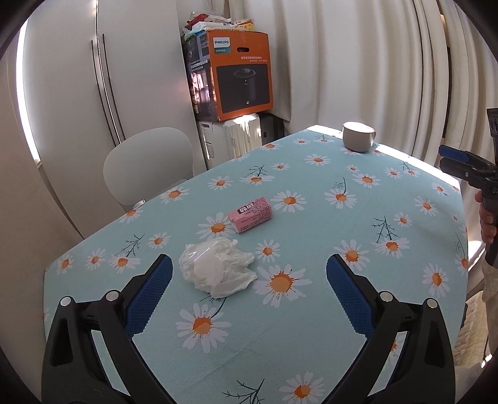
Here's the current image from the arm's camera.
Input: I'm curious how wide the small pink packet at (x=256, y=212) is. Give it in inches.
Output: 1.3 in
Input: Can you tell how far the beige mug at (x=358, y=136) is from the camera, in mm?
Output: 445 mm
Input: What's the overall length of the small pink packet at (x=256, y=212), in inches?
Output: 2.5 in
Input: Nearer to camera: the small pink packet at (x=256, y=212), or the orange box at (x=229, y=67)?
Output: the small pink packet
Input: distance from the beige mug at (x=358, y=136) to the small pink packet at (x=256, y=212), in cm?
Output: 38.5 cm
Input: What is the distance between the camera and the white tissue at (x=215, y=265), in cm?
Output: 19.9 cm
